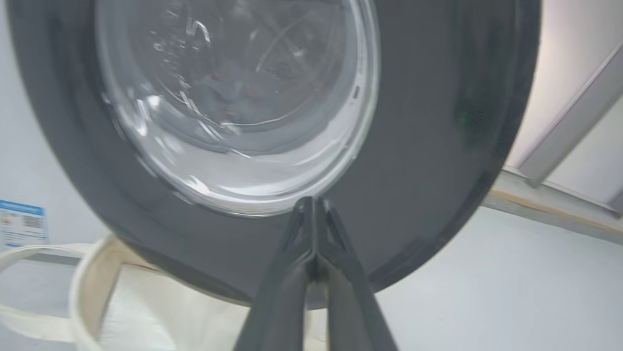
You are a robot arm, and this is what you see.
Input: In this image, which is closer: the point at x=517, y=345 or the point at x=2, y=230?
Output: the point at x=2, y=230
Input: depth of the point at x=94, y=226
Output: ~50.4 cm
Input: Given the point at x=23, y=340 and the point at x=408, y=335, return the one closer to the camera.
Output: the point at x=23, y=340
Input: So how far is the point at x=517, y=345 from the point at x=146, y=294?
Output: ~100.1 cm
